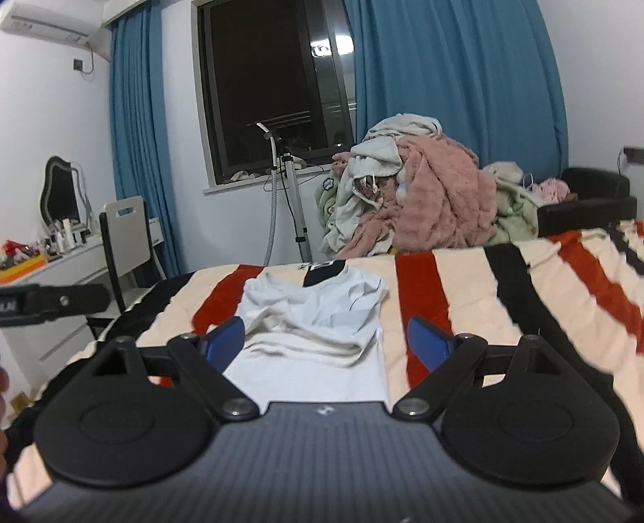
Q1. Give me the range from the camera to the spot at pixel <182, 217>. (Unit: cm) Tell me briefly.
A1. The camera sees the spot at pixel <182, 217> at a depth of 186.7 cm.

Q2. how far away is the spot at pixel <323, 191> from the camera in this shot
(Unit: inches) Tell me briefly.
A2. The estimated depth of the spot at pixel <323, 191> from the camera is 59.7 in.

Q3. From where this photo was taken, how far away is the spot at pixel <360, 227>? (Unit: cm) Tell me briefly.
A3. The spot at pixel <360, 227> is at a depth of 126.3 cm.

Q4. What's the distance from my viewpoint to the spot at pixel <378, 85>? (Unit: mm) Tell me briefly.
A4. The range from the camera to the spot at pixel <378, 85> is 1485 mm.

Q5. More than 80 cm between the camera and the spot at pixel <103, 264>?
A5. yep

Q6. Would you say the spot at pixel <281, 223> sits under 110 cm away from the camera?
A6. nope

